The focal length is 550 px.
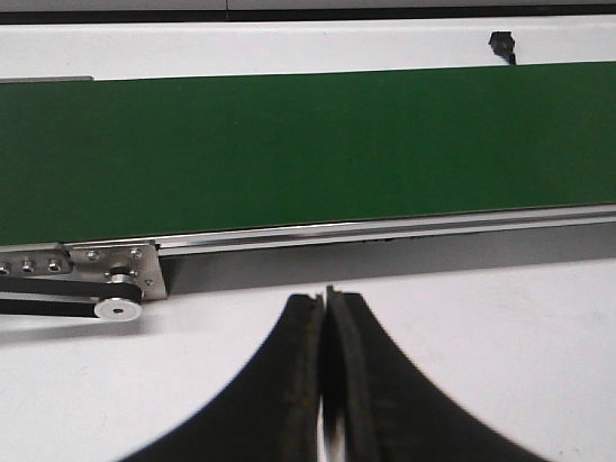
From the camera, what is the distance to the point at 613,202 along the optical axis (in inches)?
14.49

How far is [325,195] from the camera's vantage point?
0.363 metres

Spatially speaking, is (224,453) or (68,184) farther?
(68,184)

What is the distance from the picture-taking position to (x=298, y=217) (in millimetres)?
352

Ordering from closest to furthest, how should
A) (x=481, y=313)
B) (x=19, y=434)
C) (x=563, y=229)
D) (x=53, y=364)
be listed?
(x=19, y=434) < (x=53, y=364) < (x=481, y=313) < (x=563, y=229)

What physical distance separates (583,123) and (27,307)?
0.405 metres

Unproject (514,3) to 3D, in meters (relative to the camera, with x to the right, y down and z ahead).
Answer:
(0.235, -0.259, 0.615)

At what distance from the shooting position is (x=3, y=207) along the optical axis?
1.143 ft

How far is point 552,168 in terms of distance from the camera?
384mm

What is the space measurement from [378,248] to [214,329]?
0.450 feet

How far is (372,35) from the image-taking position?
59.0cm

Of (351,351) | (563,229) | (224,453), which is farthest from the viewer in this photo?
(563,229)

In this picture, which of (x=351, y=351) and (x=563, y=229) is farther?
(x=563, y=229)

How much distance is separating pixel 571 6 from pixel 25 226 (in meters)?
0.612

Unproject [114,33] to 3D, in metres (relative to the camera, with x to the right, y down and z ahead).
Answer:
(-0.200, -0.204, 0.570)

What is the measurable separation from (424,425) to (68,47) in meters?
0.581

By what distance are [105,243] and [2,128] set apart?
12.8cm

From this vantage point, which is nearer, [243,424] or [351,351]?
[243,424]

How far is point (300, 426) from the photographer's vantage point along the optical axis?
2.79 inches

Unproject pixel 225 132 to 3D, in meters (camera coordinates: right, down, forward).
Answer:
(-0.059, -0.071, 0.394)

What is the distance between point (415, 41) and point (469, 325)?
335 mm

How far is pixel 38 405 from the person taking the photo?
34.8 cm

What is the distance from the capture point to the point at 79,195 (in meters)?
0.357
